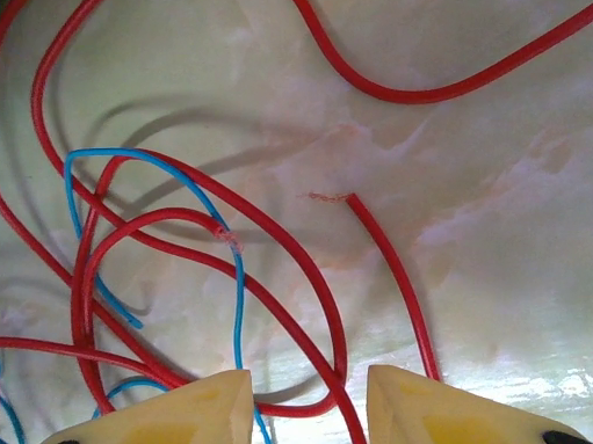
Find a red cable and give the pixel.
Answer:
(327, 380)

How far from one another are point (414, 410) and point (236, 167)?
8.3 cm

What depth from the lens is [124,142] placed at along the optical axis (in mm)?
141

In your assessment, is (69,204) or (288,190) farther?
(69,204)

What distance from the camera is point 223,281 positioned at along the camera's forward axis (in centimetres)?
13.8

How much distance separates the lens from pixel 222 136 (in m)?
0.130

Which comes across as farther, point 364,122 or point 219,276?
point 219,276

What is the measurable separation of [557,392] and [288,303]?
0.074m

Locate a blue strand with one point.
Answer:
(239,304)

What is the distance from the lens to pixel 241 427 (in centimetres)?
8.3

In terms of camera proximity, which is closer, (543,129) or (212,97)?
(543,129)

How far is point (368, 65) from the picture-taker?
0.115 metres

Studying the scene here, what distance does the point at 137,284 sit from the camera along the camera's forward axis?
148 mm

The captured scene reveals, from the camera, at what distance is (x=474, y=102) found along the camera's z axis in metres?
0.109

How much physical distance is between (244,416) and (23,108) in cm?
12.8

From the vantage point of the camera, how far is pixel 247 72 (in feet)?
0.409

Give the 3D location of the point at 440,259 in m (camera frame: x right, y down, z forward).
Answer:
(0.037, 0.010, 0.117)

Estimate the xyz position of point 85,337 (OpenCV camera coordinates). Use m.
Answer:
(-0.069, 0.038, 0.149)

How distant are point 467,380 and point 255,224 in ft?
0.235
